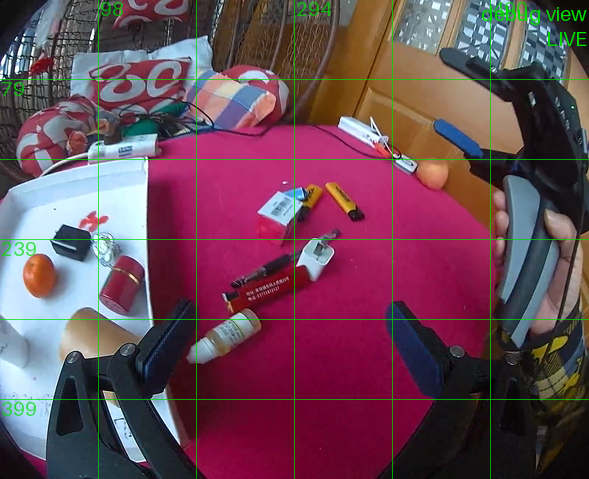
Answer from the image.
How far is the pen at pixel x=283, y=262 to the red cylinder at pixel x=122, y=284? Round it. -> 0.15 m
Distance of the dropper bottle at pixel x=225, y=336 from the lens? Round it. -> 0.15 m
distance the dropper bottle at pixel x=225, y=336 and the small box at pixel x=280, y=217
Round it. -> 0.13 m
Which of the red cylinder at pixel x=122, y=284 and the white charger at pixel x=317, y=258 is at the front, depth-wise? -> The red cylinder
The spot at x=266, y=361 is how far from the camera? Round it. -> 0.16 m
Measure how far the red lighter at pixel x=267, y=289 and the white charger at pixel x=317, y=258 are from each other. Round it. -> 0.05 m
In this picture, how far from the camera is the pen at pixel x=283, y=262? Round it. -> 0.22 m
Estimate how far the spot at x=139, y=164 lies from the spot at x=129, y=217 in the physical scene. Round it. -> 0.08 m
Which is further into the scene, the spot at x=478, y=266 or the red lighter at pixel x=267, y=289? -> The spot at x=478, y=266
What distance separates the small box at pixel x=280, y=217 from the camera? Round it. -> 0.23 m
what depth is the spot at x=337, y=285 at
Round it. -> 0.23 m
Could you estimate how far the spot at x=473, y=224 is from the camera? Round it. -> 0.45 m
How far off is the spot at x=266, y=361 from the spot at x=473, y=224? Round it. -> 0.59 m
